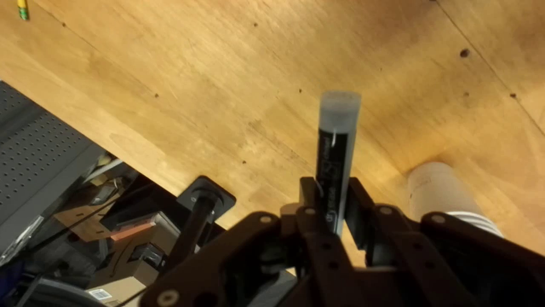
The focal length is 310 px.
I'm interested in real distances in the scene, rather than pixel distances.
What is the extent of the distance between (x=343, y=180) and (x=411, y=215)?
257 mm

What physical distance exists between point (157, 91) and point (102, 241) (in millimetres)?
1931

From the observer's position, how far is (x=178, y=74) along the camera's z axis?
399 millimetres

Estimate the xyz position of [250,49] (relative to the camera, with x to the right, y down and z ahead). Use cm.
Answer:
(-2.6, -12.3, 36.2)

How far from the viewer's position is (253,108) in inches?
16.03

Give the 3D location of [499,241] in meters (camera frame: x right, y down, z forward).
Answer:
(0.077, 0.029, 0.107)

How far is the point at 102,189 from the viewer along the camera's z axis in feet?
5.68

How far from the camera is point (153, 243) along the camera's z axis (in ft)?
3.52

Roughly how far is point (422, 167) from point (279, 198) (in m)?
0.21

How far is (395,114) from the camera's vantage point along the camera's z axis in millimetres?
376

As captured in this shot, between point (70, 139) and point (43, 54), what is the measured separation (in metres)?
0.76

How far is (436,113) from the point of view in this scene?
36.7cm

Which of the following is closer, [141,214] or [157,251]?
[157,251]

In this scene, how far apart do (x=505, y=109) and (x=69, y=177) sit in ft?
3.71

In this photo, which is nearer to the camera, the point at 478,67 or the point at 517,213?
the point at 478,67

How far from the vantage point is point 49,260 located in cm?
223.3

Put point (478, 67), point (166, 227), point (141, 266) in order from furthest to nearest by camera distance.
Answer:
1. point (166, 227)
2. point (141, 266)
3. point (478, 67)

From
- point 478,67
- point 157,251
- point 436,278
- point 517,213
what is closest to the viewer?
point 436,278

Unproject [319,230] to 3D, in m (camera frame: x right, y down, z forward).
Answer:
(0.016, 0.026, 0.111)

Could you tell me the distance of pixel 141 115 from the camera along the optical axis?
44.8cm

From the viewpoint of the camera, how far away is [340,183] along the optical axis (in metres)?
0.15

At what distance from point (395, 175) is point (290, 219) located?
0.34 metres

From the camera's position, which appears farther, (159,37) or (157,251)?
(157,251)
